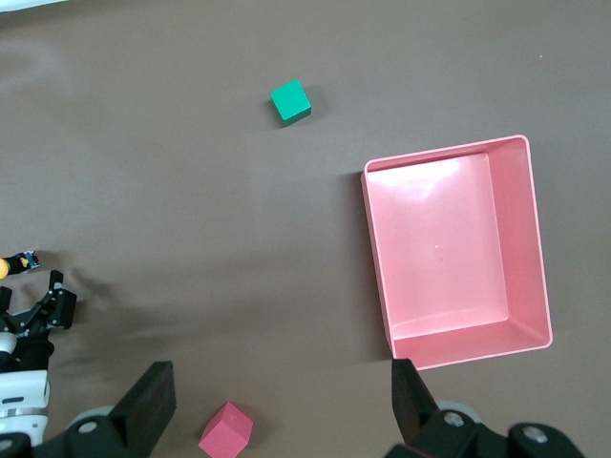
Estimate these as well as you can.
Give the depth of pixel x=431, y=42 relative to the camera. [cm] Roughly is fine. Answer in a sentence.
Relative to the camera, pixel x=431, y=42 sits at a depth of 60 centimeters.

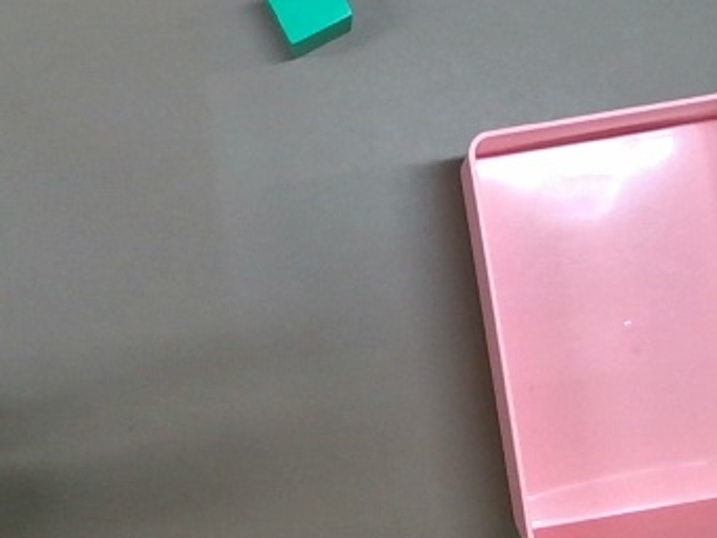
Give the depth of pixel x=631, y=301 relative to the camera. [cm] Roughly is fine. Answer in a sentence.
Relative to the camera, pixel x=631, y=301 sits at a depth of 64 centimeters.

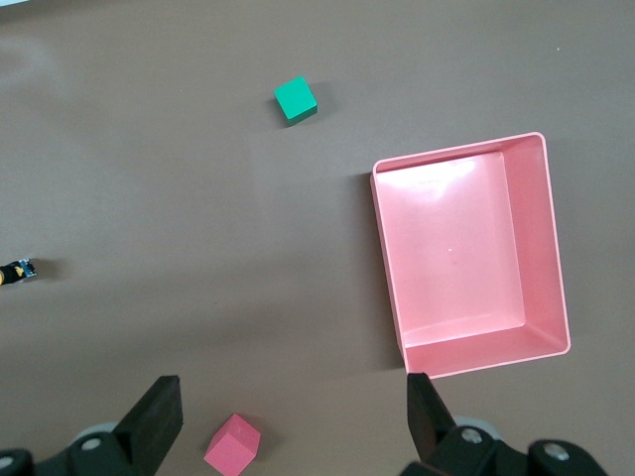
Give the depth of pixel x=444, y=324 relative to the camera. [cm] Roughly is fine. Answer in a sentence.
Relative to the camera, pixel x=444, y=324 sits at a depth of 64 centimeters.

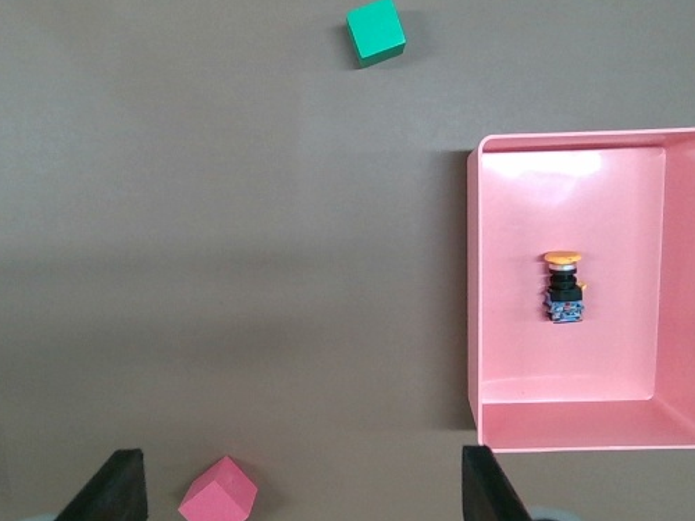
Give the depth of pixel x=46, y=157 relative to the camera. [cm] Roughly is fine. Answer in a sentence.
Relative to the camera, pixel x=46, y=157 sits at a depth of 62 centimeters.

